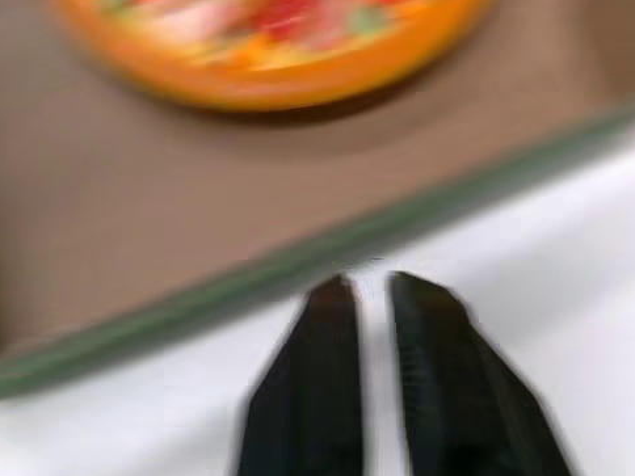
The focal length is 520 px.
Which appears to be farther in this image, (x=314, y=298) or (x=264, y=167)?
(x=264, y=167)

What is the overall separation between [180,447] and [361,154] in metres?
0.106

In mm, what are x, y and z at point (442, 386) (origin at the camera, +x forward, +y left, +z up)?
(67, -16, -19)

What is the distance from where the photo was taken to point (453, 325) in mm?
77

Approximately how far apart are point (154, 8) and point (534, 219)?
14.6 centimetres

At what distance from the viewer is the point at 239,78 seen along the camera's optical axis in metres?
0.166

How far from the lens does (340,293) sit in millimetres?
87

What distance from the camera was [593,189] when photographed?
0.550 ft

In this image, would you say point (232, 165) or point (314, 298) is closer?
point (314, 298)

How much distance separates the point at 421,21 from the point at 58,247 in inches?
5.46

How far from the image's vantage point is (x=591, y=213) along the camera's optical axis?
16.5cm

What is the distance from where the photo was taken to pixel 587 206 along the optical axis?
16.6cm

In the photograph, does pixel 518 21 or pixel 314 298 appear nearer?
pixel 314 298

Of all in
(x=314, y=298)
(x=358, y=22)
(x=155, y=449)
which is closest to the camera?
(x=314, y=298)

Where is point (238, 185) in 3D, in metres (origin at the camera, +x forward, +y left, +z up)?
(0.170, 0.026, 0.017)

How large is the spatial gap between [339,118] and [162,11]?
7.0 centimetres

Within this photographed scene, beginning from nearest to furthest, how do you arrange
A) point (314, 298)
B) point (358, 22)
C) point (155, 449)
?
point (314, 298)
point (155, 449)
point (358, 22)

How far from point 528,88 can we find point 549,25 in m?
0.031

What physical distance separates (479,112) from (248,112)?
0.262 ft

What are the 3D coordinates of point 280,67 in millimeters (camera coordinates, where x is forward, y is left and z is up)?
(167, 12, 55)

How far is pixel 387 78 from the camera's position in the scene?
0.547ft

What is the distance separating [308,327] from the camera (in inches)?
3.08

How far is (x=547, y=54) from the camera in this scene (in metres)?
0.184
